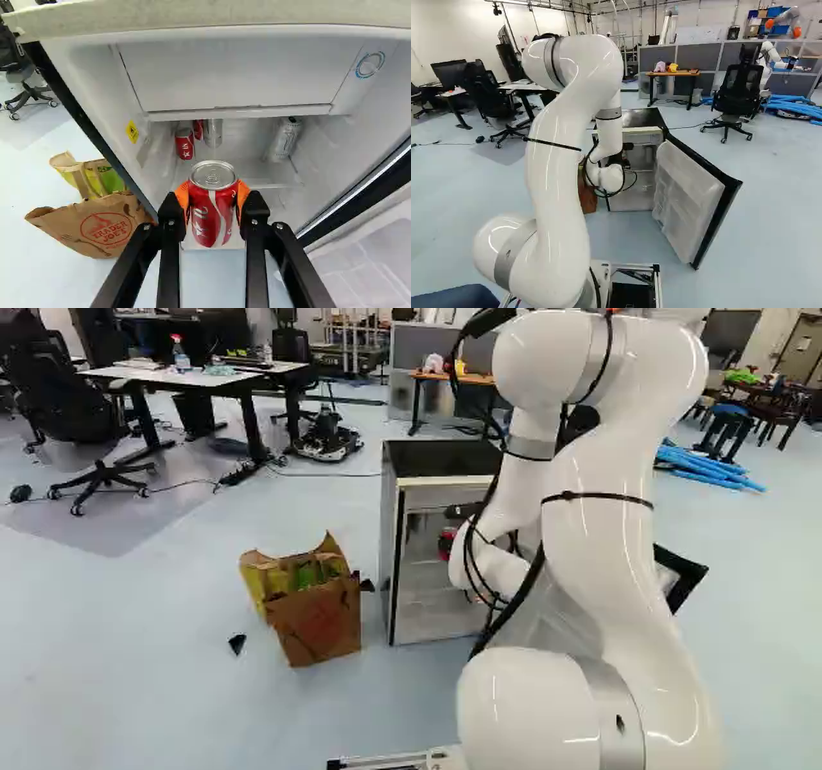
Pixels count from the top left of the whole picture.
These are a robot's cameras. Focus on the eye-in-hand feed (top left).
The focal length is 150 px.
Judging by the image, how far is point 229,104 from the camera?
0.815 ft

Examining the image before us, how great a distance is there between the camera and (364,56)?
0.666ft

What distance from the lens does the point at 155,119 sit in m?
0.270

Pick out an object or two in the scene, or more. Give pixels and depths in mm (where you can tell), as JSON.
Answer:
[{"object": "red can", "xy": [213, 215], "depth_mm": 159}, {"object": "yellow-green bag", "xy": [99, 179], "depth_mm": 760}, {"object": "clear container", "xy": [213, 133]}, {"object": "pale shelf", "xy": [253, 172], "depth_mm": 584}, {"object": "brown bag", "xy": [106, 224], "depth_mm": 579}, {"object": "silver can", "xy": [283, 137], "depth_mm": 431}]

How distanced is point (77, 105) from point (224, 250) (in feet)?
2.461

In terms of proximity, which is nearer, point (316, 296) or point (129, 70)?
point (316, 296)

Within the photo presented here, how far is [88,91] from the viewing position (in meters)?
0.157

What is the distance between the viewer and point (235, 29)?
0.120 meters

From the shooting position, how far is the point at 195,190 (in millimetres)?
153

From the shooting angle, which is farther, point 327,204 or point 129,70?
point 327,204

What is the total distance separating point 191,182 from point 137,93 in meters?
0.168

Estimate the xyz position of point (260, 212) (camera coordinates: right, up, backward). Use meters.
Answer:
(0.042, -0.044, -0.132)

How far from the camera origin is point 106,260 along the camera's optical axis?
2.253ft

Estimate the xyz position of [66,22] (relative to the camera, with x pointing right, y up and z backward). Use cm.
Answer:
(-11.5, 11.0, -11.4)

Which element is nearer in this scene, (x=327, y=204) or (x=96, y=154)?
(x=327, y=204)

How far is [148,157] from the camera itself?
0.299 metres

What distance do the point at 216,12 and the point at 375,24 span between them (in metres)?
0.129

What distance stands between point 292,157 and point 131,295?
0.517 m
